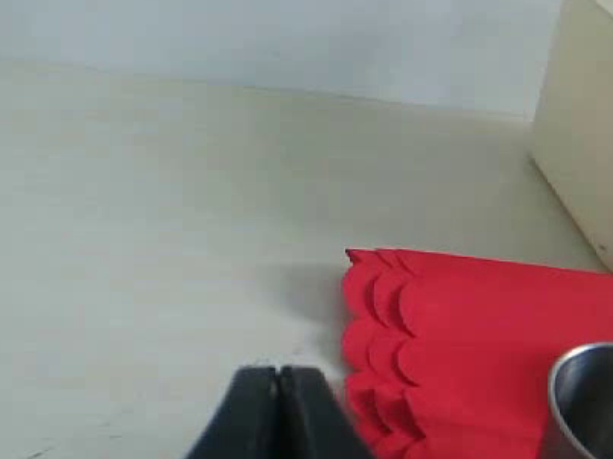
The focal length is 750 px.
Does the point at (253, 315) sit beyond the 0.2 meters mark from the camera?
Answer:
yep
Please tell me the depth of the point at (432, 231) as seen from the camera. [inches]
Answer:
19.7 inches
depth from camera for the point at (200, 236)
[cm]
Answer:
46.1 centimeters
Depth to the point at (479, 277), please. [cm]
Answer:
41.1 centimeters
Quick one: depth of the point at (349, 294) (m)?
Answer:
0.391 meters
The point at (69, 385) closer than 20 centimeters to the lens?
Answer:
nope
